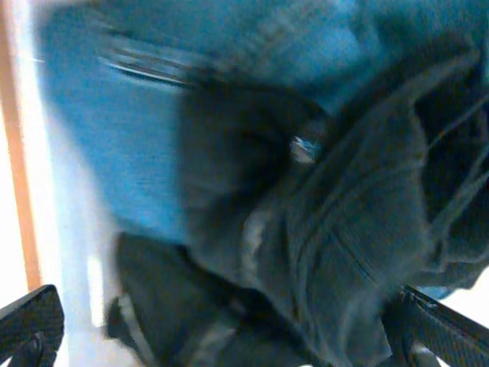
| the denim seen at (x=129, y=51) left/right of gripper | Left |
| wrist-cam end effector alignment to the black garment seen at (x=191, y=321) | 2 centimeters to the left; 11 centimeters down |
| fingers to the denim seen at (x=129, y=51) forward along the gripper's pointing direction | 12 centimeters |
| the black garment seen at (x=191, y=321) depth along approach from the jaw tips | 9 centimeters |
